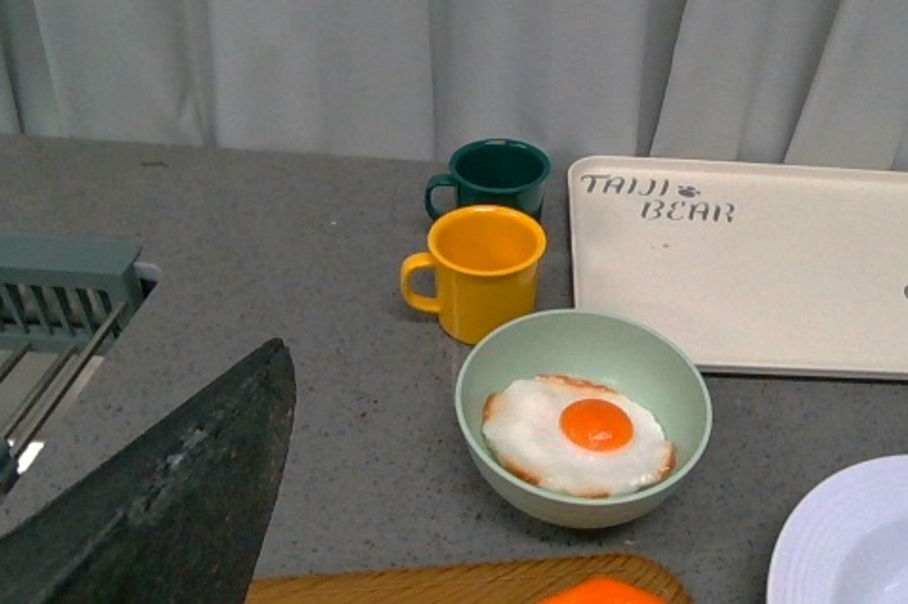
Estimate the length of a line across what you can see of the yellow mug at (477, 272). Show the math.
True size: about 9.1 cm
Endpoints: (441, 321), (523, 214)
Size in the image = sqrt((523 - 441)^2 + (321 - 214)^2) = 135 px
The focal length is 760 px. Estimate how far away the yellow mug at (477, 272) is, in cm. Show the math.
Distance from the camera = focal length * true size / size in the image = 760 * 9.1 / 135 = 51.2 cm
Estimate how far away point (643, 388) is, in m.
0.449
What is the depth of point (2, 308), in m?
0.590
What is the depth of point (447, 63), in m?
0.681
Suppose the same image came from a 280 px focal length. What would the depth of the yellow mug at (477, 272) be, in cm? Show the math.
Distance from the camera = focal length * true size / size in the image = 280 * 9.1 / 135 = 18.9 cm
